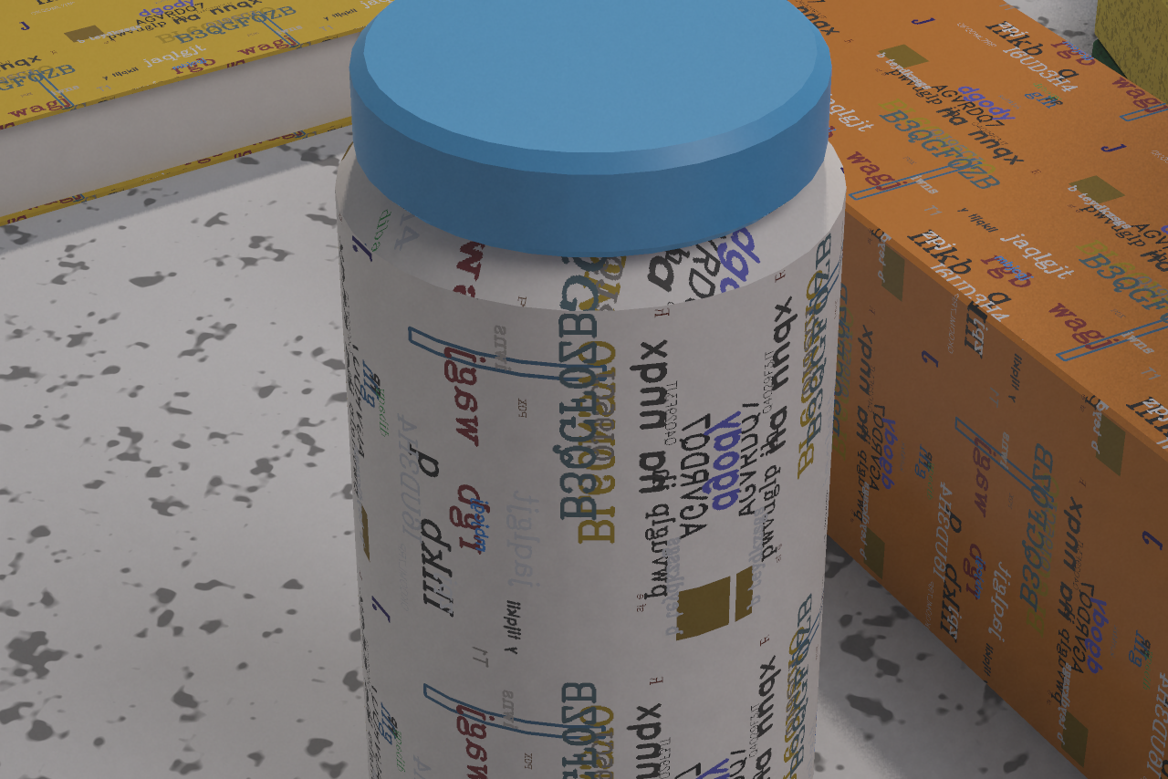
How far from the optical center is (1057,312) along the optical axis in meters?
0.435

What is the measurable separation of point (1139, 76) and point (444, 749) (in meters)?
0.288

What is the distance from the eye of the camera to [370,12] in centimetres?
62.5

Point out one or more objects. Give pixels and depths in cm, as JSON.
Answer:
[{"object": "jar", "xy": [590, 385], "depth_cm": 36.1}]

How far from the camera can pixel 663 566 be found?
14.88 inches

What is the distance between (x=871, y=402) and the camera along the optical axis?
473 millimetres

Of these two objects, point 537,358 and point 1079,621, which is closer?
point 537,358

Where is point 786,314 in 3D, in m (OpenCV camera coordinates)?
(0.026, -0.010, 0.368)

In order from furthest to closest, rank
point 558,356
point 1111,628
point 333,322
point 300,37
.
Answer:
1. point 300,37
2. point 333,322
3. point 1111,628
4. point 558,356

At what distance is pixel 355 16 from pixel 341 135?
0.086 ft

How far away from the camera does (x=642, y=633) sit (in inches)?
15.10

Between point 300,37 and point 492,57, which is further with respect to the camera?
point 300,37

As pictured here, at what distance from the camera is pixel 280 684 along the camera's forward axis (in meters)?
0.466

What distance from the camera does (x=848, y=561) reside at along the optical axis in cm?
49.4

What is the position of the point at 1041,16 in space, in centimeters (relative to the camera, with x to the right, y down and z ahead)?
(10.9, -8.9, 67.5)

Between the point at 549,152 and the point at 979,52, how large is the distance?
181 millimetres

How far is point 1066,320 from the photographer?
433mm

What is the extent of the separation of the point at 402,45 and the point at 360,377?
0.046 meters
